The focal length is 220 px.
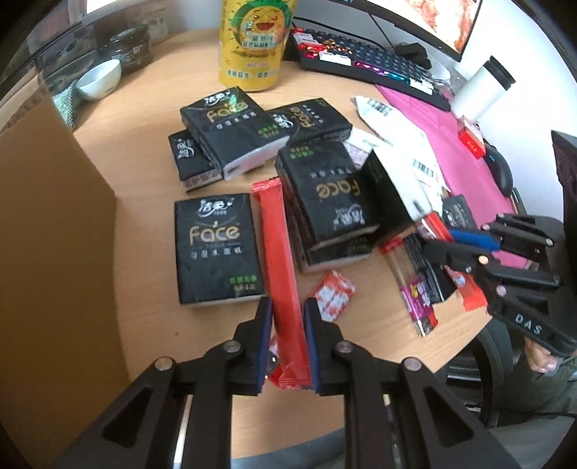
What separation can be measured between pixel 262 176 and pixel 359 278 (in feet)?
0.328

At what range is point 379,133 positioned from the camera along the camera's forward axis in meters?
0.199

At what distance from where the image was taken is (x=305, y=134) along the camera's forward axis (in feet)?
0.497

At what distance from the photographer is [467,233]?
12.7 cm

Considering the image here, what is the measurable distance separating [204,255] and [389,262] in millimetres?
129

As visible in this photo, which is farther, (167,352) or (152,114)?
(152,114)

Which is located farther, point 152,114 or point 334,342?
point 152,114

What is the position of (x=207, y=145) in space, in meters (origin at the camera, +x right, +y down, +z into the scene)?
(-0.047, -0.053, 0.118)

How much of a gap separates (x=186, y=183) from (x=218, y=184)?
0.082ft

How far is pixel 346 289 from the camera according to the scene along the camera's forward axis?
0.448ft

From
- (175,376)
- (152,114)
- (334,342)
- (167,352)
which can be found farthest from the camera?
(152,114)

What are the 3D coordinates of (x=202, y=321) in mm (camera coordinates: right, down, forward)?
(-51, 51, 118)

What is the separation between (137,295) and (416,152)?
0.263 meters

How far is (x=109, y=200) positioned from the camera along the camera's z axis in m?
0.114

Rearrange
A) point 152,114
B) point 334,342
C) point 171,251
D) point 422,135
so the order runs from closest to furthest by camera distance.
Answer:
point 334,342, point 171,251, point 152,114, point 422,135

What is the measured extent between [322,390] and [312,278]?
0.270ft

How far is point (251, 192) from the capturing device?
0.153m

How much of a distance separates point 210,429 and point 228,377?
0.079 ft

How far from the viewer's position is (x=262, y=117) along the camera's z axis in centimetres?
12.8

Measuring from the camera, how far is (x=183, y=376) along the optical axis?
0.060m

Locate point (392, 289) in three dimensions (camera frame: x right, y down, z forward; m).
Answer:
(0.078, 0.040, 0.150)

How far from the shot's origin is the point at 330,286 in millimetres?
135

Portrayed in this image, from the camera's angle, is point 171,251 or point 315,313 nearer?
point 315,313
